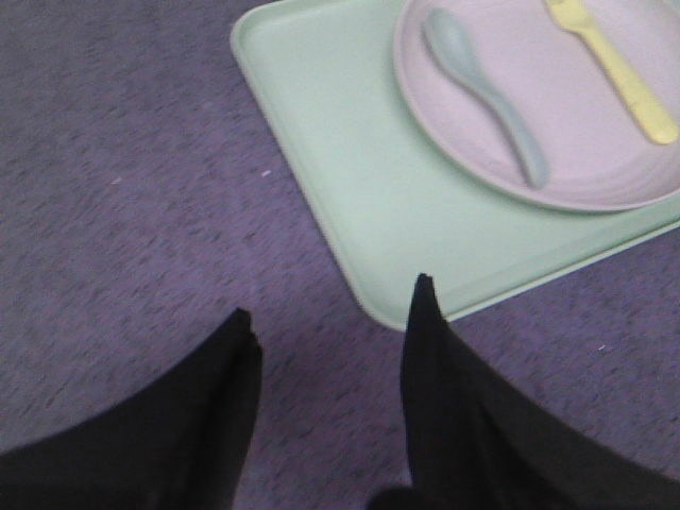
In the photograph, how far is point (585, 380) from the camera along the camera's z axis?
0.300m

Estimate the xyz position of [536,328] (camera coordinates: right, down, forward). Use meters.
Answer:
(0.116, 0.058, 0.311)

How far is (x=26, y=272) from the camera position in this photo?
12.06 inches

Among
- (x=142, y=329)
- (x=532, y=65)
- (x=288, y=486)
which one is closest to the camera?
(x=288, y=486)

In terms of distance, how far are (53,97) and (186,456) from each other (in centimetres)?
35.4

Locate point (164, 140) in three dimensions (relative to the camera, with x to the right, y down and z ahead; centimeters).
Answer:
(-11.7, -6.0, 34.7)

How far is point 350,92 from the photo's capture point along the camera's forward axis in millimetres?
369

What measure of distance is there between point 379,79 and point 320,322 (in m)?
0.182

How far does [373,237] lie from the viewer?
326mm

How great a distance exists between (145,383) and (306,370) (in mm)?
88

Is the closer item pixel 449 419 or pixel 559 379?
pixel 449 419

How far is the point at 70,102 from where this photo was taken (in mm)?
355

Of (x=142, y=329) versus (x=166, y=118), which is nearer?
(x=142, y=329)

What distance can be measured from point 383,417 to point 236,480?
0.631 ft

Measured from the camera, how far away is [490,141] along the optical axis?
1.180 ft

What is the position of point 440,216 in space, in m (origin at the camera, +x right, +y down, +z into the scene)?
(0.064, -0.010, 0.335)

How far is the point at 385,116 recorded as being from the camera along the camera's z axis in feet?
1.190

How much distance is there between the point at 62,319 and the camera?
0.973 ft

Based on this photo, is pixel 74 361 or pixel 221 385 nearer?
pixel 221 385

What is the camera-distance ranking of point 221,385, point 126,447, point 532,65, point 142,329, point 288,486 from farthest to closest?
point 532,65 > point 142,329 > point 288,486 > point 221,385 > point 126,447

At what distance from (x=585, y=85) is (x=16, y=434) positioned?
0.422m

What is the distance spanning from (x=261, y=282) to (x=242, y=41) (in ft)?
0.582

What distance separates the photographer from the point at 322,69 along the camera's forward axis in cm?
37.5
